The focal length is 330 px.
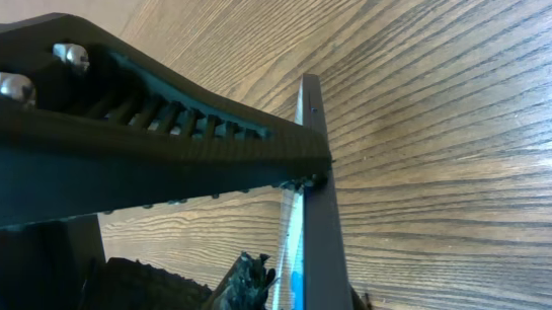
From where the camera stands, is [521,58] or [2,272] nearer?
[2,272]

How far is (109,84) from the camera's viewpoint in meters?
0.08

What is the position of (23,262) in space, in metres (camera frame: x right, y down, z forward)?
(-0.069, 0.030, 0.093)

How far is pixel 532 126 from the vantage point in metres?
0.15

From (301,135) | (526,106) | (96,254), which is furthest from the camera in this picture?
(526,106)

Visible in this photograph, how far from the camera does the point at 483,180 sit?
0.555 feet

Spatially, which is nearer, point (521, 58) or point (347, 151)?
point (521, 58)

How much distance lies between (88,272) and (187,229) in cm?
32.8

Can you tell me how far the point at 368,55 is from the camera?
0.734 ft

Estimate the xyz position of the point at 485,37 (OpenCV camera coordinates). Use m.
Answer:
(0.111, -0.062, 0.167)

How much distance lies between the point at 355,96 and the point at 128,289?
0.591ft

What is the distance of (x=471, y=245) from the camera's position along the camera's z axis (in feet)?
0.57

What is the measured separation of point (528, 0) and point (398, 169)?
11.1 centimetres

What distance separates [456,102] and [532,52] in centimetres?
4.1

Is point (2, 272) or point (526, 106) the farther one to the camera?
point (526, 106)

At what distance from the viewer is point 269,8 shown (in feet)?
1.00

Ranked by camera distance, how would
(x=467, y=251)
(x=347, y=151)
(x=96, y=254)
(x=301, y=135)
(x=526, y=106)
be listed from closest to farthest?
(x=301, y=135) < (x=96, y=254) < (x=526, y=106) < (x=467, y=251) < (x=347, y=151)

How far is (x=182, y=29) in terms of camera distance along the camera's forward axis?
1.486 feet

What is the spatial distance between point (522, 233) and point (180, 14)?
0.46 metres

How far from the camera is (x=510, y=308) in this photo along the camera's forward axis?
160mm

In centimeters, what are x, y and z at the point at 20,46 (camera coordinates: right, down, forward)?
(-5.0, -2.2, 6.7)

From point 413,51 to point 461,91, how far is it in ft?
0.13

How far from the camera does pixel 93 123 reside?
0.05m
